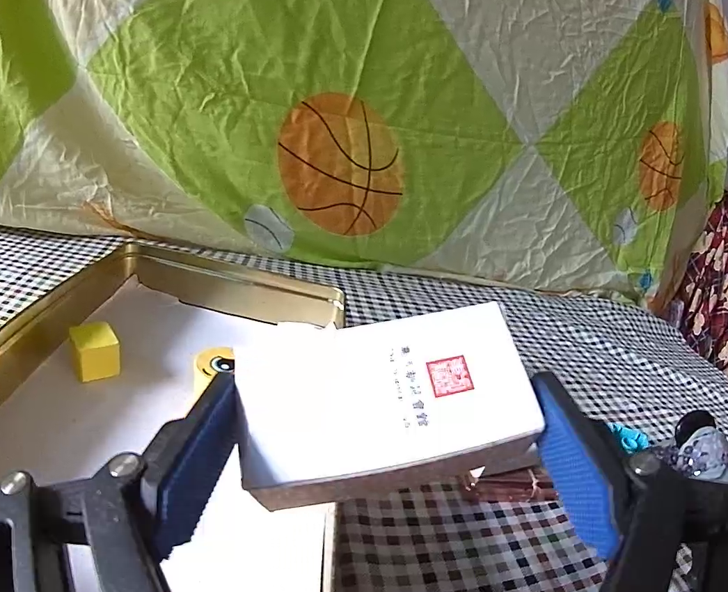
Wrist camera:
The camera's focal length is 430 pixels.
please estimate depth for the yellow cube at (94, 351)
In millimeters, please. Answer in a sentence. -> From the lens, the yellow cube at (94, 351) is about 221 millimeters away.
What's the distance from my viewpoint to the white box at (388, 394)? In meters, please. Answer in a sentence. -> From the viewpoint of this photo, the white box at (388, 394) is 0.103 meters away.
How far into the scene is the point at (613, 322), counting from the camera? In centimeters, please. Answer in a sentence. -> From the viewpoint of this photo, the point at (613, 322) is 55.4 centimeters away.
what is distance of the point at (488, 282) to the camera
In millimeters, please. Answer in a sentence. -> From the lens, the point at (488, 282) is about 587 millimeters away.
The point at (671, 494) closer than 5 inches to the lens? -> Yes.
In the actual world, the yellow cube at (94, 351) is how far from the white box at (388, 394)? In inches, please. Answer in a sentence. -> As the crow flies, the yellow cube at (94, 351) to the white box at (388, 394) is 8.2 inches.
